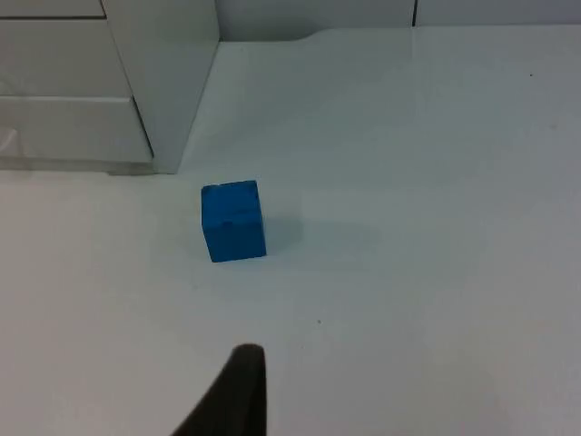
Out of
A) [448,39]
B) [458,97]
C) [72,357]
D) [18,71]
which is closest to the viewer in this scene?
[72,357]

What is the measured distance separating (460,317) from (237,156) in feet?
0.92

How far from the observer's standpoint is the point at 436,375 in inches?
16.33

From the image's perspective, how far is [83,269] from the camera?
1.618 ft

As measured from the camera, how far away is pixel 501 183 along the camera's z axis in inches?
21.28

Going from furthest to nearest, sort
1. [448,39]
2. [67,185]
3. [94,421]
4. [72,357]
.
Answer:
[448,39] > [67,185] > [72,357] > [94,421]

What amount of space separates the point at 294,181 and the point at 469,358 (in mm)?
238

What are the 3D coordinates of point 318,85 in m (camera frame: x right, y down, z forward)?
(0.034, -0.176, 0.658)

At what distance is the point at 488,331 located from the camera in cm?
43.7

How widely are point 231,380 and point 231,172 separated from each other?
0.48 meters

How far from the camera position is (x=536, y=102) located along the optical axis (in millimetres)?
619

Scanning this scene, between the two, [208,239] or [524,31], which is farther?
[524,31]

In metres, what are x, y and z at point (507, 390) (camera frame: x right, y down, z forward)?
(0.158, 0.113, 0.405)

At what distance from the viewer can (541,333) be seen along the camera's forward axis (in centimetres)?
43.2

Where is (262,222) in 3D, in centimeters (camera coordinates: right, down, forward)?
(-2.3, -1.0, 47.0)

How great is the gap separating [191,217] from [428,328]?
0.788 feet

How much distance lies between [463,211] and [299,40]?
0.35 meters

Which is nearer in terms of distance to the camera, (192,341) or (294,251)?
(192,341)

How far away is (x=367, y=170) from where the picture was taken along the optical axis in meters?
0.56

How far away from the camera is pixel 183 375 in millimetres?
423

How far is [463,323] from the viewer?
442 millimetres

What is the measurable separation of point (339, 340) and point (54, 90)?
1.063ft

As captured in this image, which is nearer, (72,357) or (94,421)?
(94,421)
